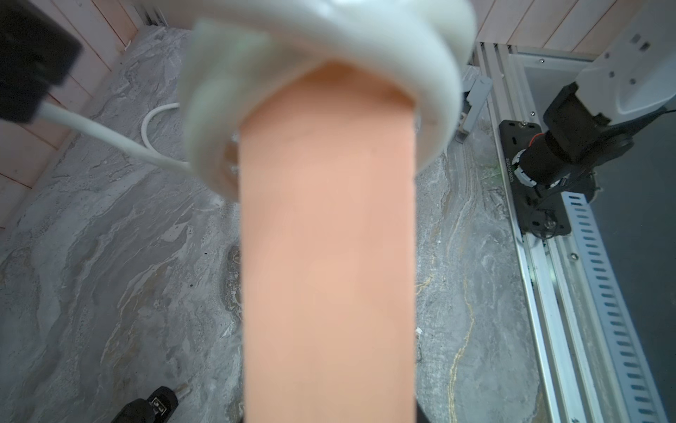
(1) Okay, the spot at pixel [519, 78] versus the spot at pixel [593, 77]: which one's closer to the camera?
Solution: The spot at pixel [593, 77].
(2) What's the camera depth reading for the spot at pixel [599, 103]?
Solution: Approximately 0.25 meters.
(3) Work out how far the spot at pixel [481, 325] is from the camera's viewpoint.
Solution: Approximately 0.30 meters.
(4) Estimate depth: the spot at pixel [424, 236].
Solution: Approximately 0.34 meters.
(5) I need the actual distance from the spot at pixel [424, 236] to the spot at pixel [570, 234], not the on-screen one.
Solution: Approximately 0.22 meters.
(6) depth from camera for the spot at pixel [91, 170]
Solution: Approximately 0.36 meters.
